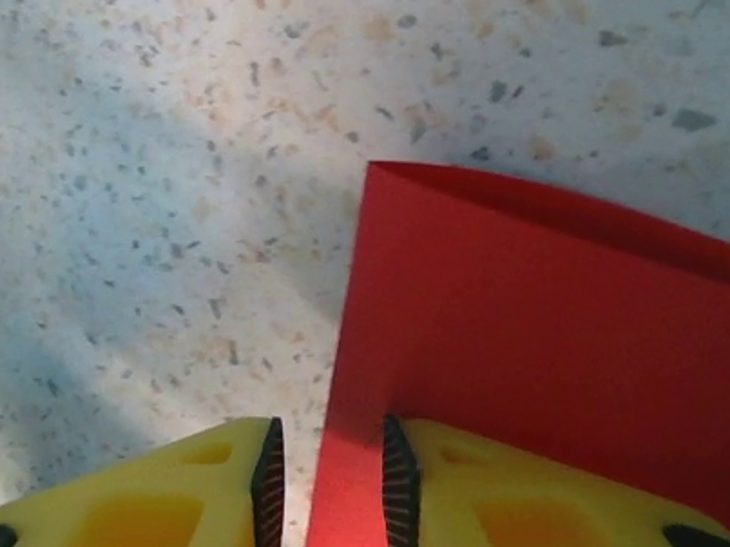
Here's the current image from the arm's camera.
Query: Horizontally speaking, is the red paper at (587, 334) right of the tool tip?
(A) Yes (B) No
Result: A
